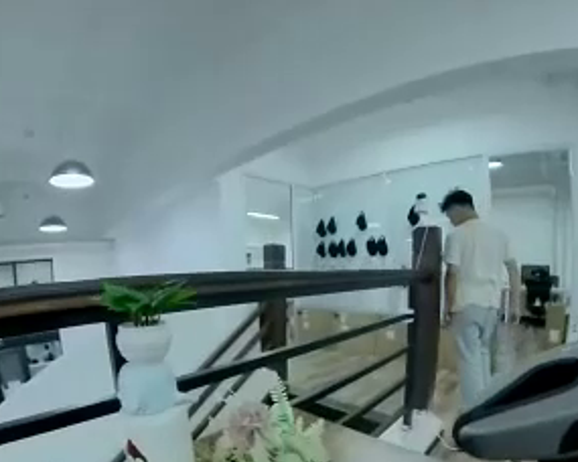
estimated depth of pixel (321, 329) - 13 ft
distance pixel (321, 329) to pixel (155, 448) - 13 ft
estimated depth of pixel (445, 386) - 7 ft
